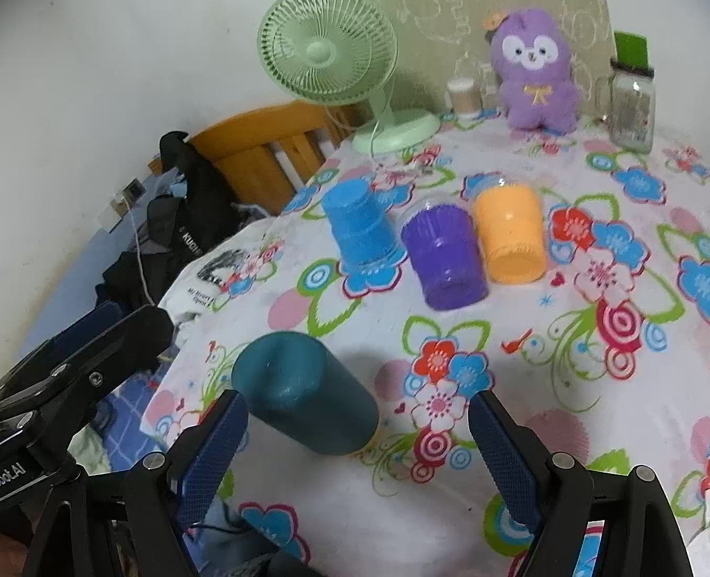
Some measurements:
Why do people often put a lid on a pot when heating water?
A lid keeps the heat in, so the water boils sooner.
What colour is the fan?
Pale green
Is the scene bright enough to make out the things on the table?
Yes, the scene is well lit and the things on the table are easy to make out.
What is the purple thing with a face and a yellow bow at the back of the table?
It is a plush toy.
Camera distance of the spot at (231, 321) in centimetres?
around 38.5 centimetres
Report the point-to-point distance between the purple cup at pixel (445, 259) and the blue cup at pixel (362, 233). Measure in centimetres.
around 10.5 centimetres
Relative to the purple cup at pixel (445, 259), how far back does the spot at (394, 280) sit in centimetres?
around 7.9 centimetres
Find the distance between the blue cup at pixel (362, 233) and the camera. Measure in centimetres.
around 32.5 centimetres
